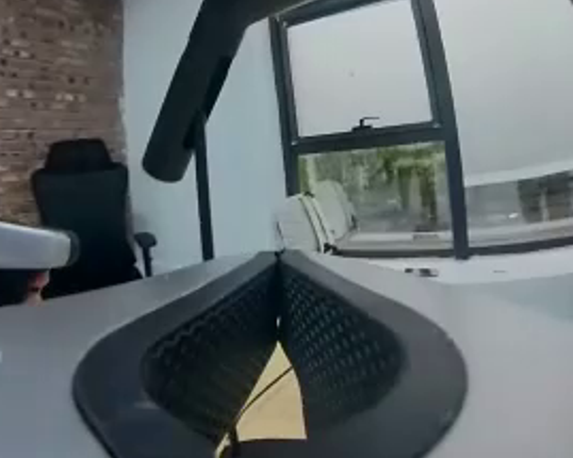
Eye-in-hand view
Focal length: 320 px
need distance pixel (28,84) to pixel (82,207)
(in m) Reply in plain English.
Answer:
Somewhere around 0.80 metres.
Find the distance between pixel (373,205) and pixel (192,58). (in m) Reply in plain English.
Answer:
About 1.74 metres.
Tell me how far into the scene pixel (192,58) sits, measured from the camera. (in m) Reply in plain English.
Answer:
Pixel (192,58) sits about 0.23 metres away.
Measured from the camera, is pixel (559,7) farther than pixel (28,84)?
Answer:
no
distance from camera to pixel (82,207) (m)? Reply in plain English.
Answer:
I'd estimate 1.55 metres.
Depth of pixel (456,39) from the viewer (m)? Reply in plain English.
Answer:
Approximately 1.33 metres.
Tell me how far into the scene pixel (373,205) sits, measured from the camera. (in m) Reply in plain English.
Answer:
I'd say 1.86 metres.
